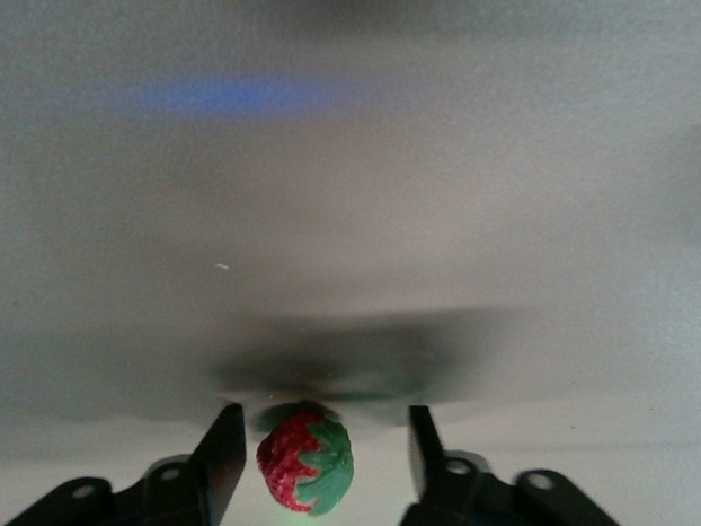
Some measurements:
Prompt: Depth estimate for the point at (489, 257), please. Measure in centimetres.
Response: Roughly 10.7 centimetres

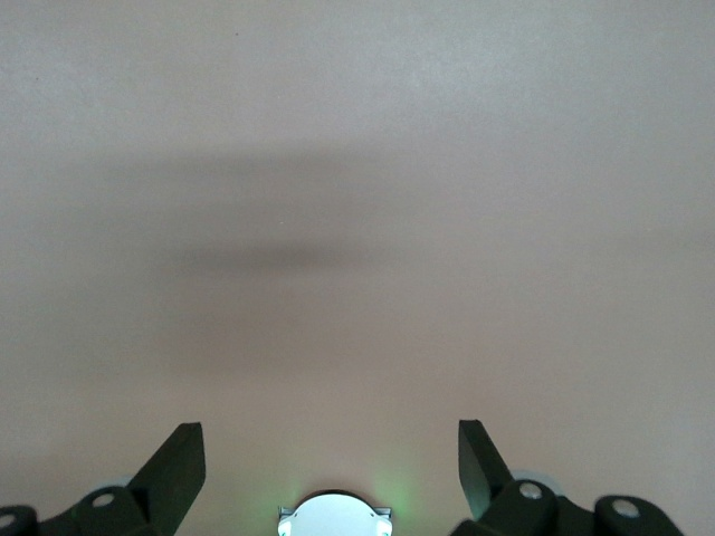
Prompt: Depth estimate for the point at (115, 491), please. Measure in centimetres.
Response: Roughly 10.7 centimetres

